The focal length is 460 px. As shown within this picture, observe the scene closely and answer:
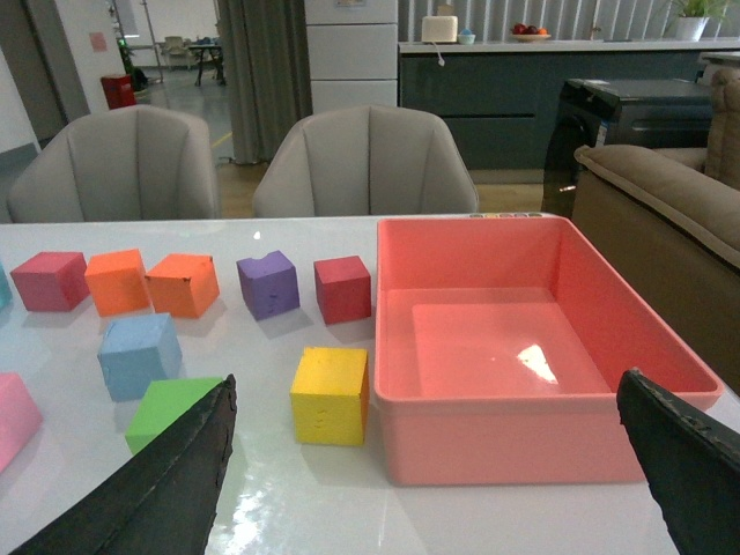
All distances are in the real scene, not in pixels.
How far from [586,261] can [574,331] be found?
0.278 ft

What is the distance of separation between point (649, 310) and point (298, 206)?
75.7 centimetres

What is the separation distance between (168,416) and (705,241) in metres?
1.22

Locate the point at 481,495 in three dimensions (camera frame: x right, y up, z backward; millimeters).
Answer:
(89, -171, -368)

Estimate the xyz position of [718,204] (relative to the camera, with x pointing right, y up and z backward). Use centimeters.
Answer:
(83.9, 19.1, -109.9)

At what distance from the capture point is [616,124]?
1728mm

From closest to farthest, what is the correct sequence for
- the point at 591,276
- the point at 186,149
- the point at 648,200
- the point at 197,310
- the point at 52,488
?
1. the point at 52,488
2. the point at 591,276
3. the point at 197,310
4. the point at 186,149
5. the point at 648,200

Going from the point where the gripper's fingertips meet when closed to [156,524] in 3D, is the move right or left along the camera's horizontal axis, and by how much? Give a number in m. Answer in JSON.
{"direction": "left", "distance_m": 0.041}

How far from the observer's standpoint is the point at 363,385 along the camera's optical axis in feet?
1.30

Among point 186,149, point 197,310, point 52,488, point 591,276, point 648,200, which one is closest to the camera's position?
point 52,488

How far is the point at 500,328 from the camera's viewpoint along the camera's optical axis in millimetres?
557

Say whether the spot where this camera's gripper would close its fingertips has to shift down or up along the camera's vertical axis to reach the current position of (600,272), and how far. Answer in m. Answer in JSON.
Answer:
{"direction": "up", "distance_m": 0.034}

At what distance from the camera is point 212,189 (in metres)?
0.99

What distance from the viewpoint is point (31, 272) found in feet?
1.90

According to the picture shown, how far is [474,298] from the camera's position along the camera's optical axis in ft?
2.02

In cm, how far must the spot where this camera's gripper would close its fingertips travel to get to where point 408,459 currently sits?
27.5

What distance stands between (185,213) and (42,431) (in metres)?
0.66

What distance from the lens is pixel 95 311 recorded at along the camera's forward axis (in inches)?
23.94

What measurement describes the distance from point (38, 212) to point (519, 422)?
1135mm

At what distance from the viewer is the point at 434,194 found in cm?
102.0

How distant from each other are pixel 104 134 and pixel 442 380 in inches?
39.11

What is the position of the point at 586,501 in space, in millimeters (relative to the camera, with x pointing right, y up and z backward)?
(171, -173, -361)

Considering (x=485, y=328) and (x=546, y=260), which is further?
(x=546, y=260)

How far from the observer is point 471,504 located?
362 mm

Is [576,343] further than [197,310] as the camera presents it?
No

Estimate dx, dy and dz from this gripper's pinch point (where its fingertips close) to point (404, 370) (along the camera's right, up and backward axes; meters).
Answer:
(0.028, -0.072, -0.398)
